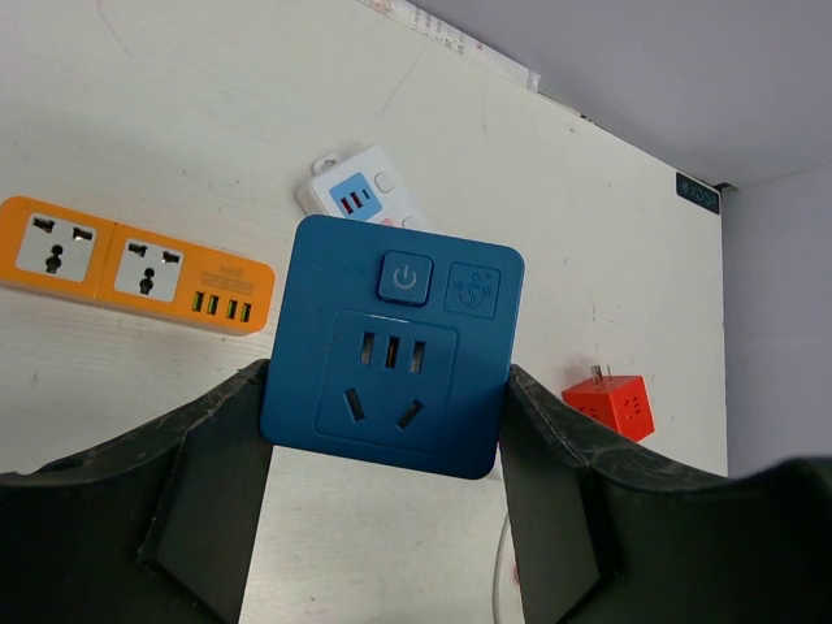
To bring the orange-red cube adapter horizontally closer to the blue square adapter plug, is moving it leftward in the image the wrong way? no
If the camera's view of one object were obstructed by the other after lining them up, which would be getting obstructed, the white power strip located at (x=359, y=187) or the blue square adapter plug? the white power strip
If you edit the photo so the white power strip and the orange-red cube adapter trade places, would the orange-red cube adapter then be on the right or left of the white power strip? left
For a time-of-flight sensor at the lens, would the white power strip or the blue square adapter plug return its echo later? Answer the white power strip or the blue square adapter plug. the white power strip
